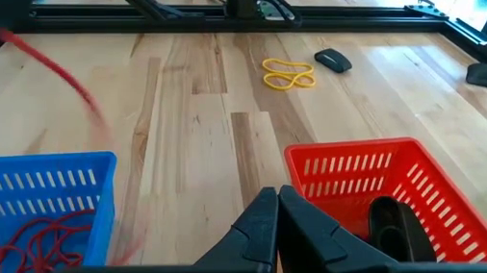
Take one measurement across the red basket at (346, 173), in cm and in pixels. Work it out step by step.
Actual size ≈ 13.1 cm
Opposite edges: (285, 154), (479, 217)
Size in pixels = √((479 − 285)² + (217 − 154)²) = 204 px
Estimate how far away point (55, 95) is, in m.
0.364
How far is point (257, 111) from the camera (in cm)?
36.3
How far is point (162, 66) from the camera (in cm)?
42.7
